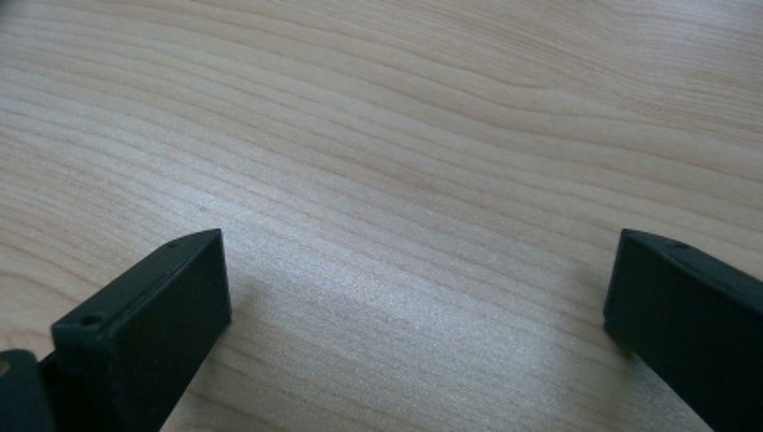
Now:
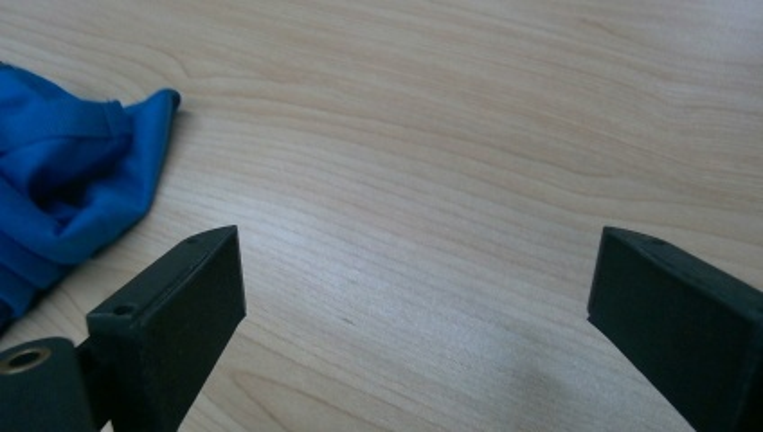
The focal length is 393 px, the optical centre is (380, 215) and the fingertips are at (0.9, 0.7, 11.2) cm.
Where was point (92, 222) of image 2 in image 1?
out of view
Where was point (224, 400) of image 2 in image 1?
out of view
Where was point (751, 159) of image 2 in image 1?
[702, 74]
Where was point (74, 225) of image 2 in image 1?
out of view
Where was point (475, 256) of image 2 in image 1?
[370, 178]
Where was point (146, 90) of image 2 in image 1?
out of view
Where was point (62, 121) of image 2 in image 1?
out of view
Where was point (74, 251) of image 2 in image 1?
out of view
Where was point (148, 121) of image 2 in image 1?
out of view
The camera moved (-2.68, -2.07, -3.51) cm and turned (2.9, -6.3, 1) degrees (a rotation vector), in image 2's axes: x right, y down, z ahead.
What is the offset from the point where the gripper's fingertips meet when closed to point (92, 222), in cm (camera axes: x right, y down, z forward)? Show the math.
In image 1: out of view, so can't triangulate
Estimated depth ≈ 15.3 cm
Right of the camera ≈ -11.4 cm
Down from the camera ≈ 0.3 cm
From the fingertips = (right, down, depth) - fingertips = (-11.4, 0.3, 15.3) - (0.9, 0.7, 11.2) = (-12.3, -0.4, 4.1) cm
Between the fingers? no
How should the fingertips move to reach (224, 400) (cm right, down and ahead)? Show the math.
In image 1: out of view, so can't triangulate
Estimated depth ≈ 13.4 cm
Right of the camera = (x - centre x) · depth / focal length = (224 - 380) · 13.4 / 393 = -5.3 cm
Down from the camera = (y - centre y) · depth / focal length = (400 - 215) · 13.4 / 393 = 6.3 cm
From the fingertips = (right, down, depth) - fingertips = (-5.3, 6.3, 13.4) - (0.9, 0.7, 11.2) = (-6.2, 5.6, 2.2) cm
Between the fingers? no
